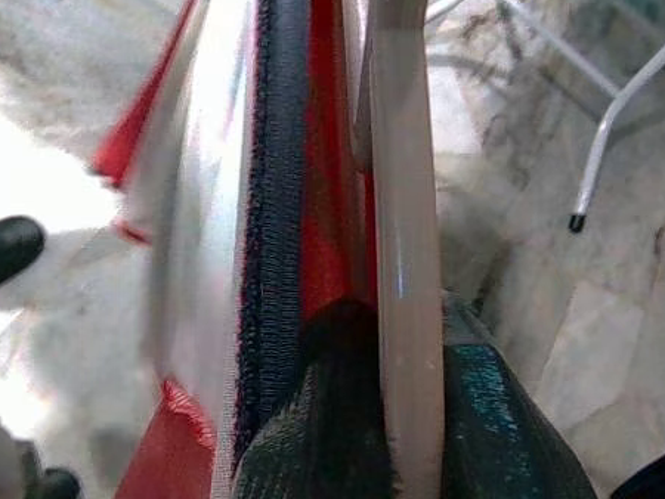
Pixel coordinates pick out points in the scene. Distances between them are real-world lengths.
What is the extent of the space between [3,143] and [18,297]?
8.54 inches

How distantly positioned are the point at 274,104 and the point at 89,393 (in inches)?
28.36

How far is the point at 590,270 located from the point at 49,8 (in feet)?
3.127

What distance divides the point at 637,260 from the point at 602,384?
25.3cm

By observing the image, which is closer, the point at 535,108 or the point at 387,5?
the point at 387,5

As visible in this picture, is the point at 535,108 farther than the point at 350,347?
Yes

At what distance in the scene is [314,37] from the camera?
11.1 cm

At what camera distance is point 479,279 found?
3.125 ft

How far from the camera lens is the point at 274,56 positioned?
0.102 meters

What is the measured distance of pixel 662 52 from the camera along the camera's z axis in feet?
3.152

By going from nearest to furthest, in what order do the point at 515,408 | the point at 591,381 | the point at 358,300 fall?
the point at 515,408 < the point at 358,300 < the point at 591,381

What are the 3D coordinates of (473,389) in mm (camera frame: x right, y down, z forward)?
(15, 15, 62)

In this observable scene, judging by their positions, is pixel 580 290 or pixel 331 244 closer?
pixel 331 244

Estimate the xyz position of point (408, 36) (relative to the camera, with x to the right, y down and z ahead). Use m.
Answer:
(0.009, -0.024, 0.068)

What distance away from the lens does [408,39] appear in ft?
0.223

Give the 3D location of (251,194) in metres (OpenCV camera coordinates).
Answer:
(-0.012, -0.008, 0.090)

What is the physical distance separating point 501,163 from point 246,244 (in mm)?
1021

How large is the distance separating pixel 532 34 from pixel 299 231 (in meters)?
1.243

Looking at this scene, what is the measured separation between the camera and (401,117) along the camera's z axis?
0.217ft

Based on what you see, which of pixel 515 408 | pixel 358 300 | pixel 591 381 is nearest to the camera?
pixel 515 408

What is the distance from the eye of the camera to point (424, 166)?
6.5cm

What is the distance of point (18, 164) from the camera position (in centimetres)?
80.5

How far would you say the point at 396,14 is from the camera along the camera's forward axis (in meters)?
0.067
